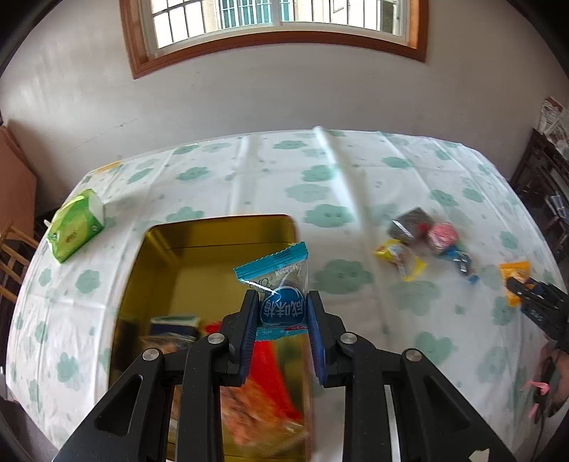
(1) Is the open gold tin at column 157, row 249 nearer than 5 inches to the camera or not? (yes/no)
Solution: no
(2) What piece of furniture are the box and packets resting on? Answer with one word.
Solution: Table
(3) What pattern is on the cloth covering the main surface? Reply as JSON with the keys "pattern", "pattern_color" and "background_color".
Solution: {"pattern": "scattered rounded blotches", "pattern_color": "grey-green", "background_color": "white"}
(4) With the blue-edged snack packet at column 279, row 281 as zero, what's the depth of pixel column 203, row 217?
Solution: about 7 inches
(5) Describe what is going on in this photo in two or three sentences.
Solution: A black gripper holds a small clear packet with blue edges and dark blue contents above an open yellowish box that has a few packaged items inside. More small packets lie on the covered table around it, and part of another dark gripper reaches in from the right. A wood-framed window is set in the pale wall behind.
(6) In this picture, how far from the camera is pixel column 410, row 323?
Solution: about 8 inches
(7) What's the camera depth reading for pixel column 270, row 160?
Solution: about 15 inches
